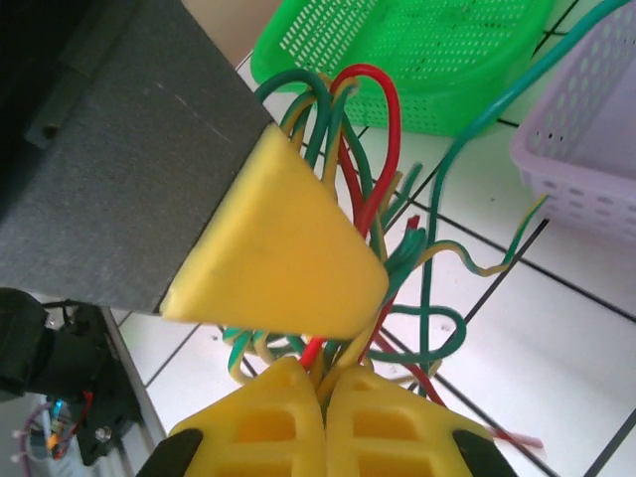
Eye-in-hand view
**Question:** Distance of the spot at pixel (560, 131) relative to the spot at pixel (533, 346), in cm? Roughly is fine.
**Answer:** approx 14 centimetres

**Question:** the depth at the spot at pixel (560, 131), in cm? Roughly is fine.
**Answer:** Depth: 26 centimetres.

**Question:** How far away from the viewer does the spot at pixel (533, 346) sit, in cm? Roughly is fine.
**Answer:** It's 25 centimetres away.

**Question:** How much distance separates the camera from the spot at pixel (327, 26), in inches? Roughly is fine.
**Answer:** About 17 inches.

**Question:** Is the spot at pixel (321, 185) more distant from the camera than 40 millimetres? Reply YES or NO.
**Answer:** YES.

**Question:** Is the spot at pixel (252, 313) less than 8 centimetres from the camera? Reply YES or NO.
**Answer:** YES.

